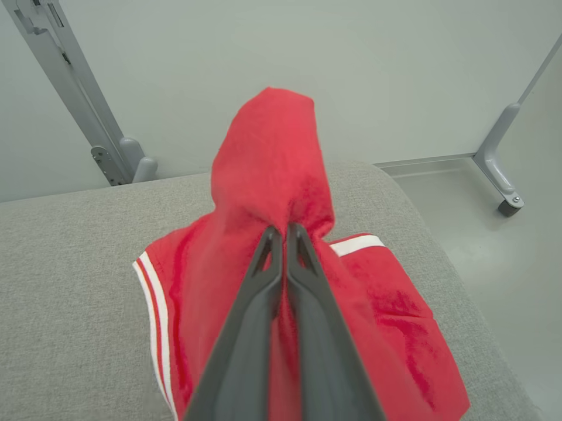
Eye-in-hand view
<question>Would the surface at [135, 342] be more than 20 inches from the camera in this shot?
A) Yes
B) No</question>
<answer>B) No</answer>
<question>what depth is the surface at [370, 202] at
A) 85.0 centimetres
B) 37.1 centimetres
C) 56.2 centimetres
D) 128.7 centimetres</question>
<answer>B) 37.1 centimetres</answer>
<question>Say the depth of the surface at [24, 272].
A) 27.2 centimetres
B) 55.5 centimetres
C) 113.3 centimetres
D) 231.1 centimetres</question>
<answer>A) 27.2 centimetres</answer>
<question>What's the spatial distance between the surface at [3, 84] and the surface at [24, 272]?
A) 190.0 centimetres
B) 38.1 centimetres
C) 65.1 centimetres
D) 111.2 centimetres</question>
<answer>B) 38.1 centimetres</answer>
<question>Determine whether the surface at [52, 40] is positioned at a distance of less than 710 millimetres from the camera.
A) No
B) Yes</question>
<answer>B) Yes</answer>
